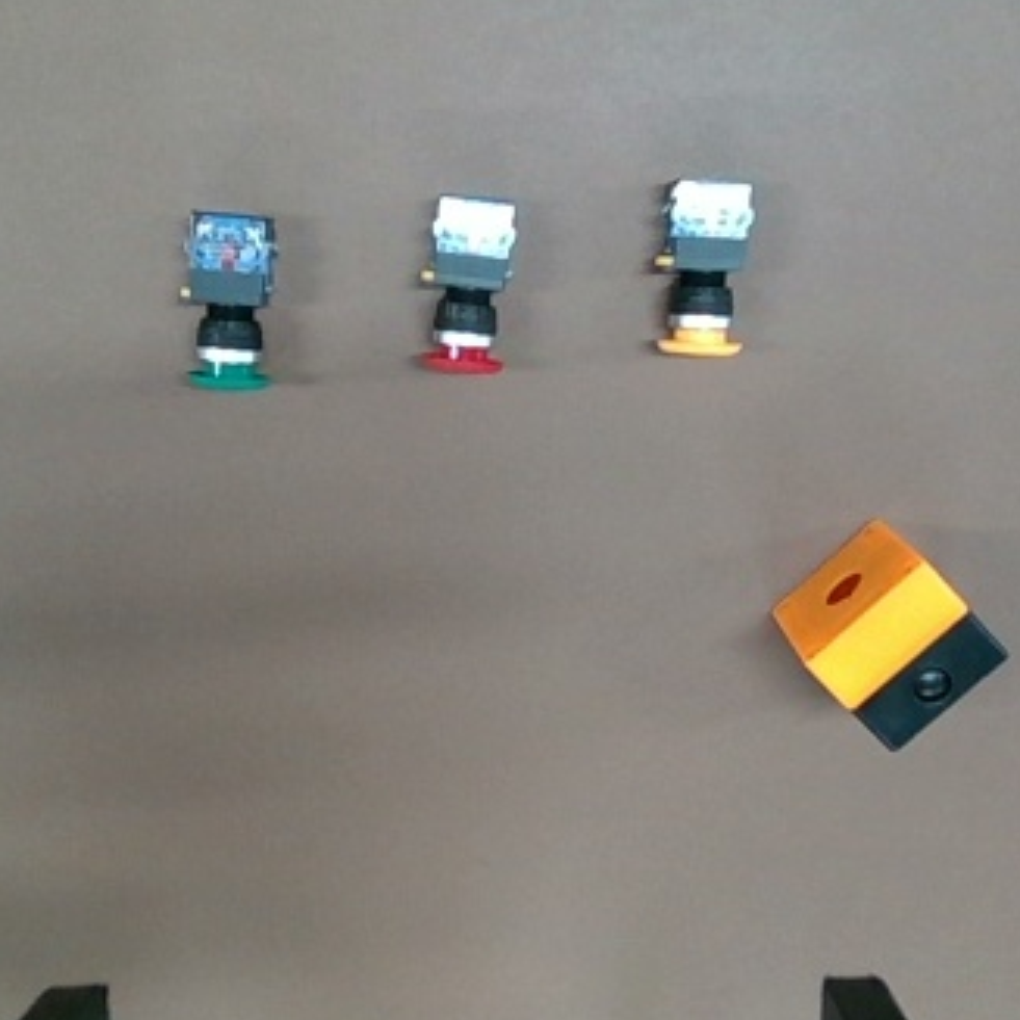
- gripper opening for the orange-and-black block at (874,622): 90 mm
- lens-to-orange-and-black block at (874,622) distance: 545 mm
